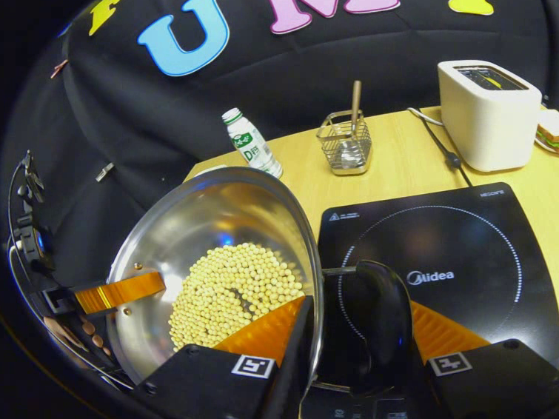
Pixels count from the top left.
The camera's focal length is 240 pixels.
Q1. Find the depth of the point at (347, 89).
A1. Measured from the camera, the point at (347, 89) is 64.1 cm away.

Q2. What is the depth value of the point at (483, 121)?
A2. The point at (483, 121) is at a depth of 22.1 cm.

Q3. For this image, determine the depth of the point at (227, 188).
A3. From the lens, the point at (227, 188) is about 24.9 cm away.

Q4. How much distance lies between the point at (227, 188) and the point at (483, 121), point to point?
A4. The actual distance between the point at (227, 188) and the point at (483, 121) is close to 35.9 cm.

Q5. Tell me how much more distant the point at (155, 180) is than the point at (380, 186).
A5. The camera's distance to the point at (155, 180) is greater than its distance to the point at (380, 186) by 66.2 cm.

Q6. the point at (262, 237) further from lens than the point at (159, 123)
A6. nope

Q7. what's the real distance the point at (380, 186) to the point at (262, 237)
A7. The direct distance between the point at (380, 186) and the point at (262, 237) works out to 25.8 cm.

